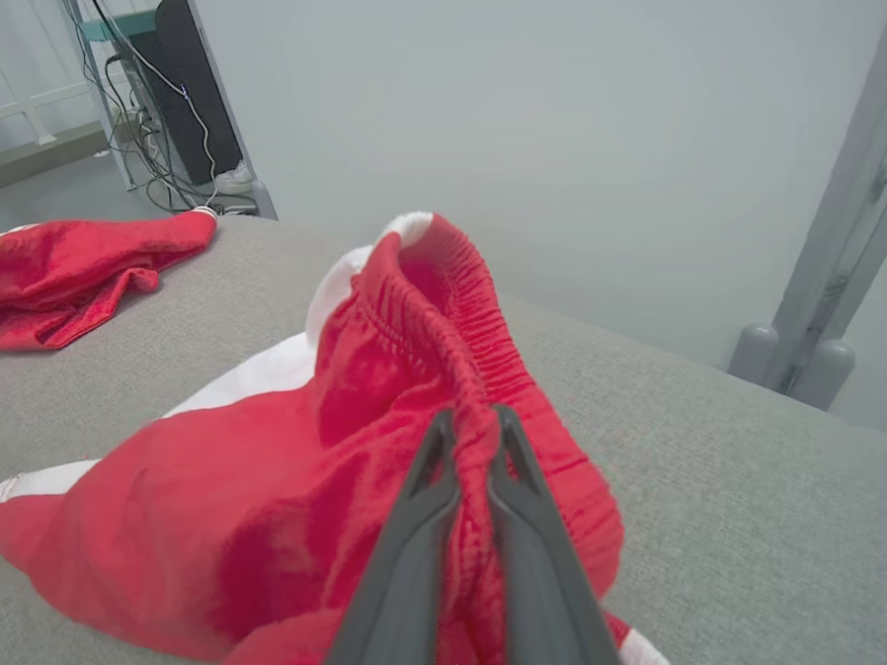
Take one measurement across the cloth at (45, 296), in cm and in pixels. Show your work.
Physical span ≈ 9.8 cm
Edges: (32, 226), (55, 349)
Apparent span = sqrt((55 - 32)^2 + (349 - 226)^2) = 125 px
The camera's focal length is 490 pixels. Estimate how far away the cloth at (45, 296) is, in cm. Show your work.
Depth = focal length * physical span / apparent span = 490 * 9.8 / 125 = 38.4 cm
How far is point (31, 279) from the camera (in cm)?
36.4
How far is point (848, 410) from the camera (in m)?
0.524
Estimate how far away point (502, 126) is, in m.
0.592
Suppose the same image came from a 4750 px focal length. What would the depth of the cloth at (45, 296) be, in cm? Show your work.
Depth = focal length * physical span / apparent span = 4750 * 9.8 / 125 = 372.4 cm
